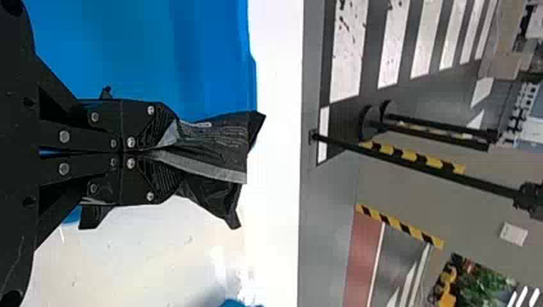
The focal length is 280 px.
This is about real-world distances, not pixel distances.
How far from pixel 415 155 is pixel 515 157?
0.731m

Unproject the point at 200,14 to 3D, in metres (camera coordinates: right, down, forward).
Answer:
(-0.086, -0.166, 0.331)

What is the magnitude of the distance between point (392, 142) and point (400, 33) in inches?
38.42

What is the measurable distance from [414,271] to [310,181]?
5175mm

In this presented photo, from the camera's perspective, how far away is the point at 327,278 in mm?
2817

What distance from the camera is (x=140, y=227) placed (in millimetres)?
365

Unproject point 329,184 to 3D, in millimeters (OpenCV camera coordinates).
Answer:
(482, 270, 2307)

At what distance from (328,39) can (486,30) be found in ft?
15.385

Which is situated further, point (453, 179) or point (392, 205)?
point (392, 205)

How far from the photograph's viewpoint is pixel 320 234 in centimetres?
245.2

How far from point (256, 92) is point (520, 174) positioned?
2386mm

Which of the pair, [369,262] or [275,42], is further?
[369,262]

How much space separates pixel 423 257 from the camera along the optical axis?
19.968 feet

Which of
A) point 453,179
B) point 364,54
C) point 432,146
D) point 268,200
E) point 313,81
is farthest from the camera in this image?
point 432,146

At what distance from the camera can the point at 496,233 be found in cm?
194.6

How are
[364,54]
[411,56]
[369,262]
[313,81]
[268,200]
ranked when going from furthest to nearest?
[369,262], [411,56], [364,54], [313,81], [268,200]

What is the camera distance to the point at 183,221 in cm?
41.2

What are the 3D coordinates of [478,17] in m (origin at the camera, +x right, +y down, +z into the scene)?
(3.124, -2.052, 4.152)

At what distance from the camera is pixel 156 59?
0.320 metres

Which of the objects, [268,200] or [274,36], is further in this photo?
[268,200]

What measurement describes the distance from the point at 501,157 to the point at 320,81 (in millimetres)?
1593

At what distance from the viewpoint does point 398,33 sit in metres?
2.444

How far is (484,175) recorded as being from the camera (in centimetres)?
193.5
